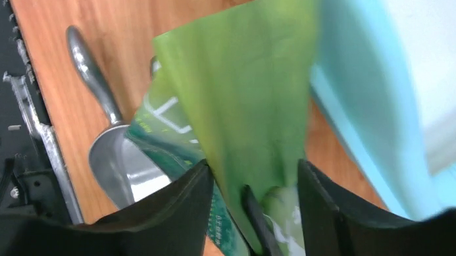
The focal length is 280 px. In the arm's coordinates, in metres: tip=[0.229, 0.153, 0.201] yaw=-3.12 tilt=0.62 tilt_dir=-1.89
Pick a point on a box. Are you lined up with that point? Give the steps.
Box: at (366, 88)
Going straight down, the gripper lands at: (238, 157)
Offset right in the picture ≈ 0.102 m
Offset up in the picture ≈ 0.031 m
Picture right, in the arm's axes = (cos(yaw), sin(yaw)) = (cos(-3.12), sin(-3.12)) = (-1.000, -0.022)
Picture up, in the arm's axes = (-sin(yaw), cos(yaw)) = (0.022, -1.000)
Move = offset right × picture right + offset up × picture up = 0.102 × (-1.000, -0.022) + 0.031 × (0.022, -1.000) = (-0.101, -0.033) m
Target = tip + move = (0.229, 0.153) + (-0.101, -0.033) = (0.128, 0.120) m
Distance to move = √((-0.101)² + (-0.033)²) = 0.106 m
Lined up (within 0.02 m)? 0.106 ≥ 0.02, so no
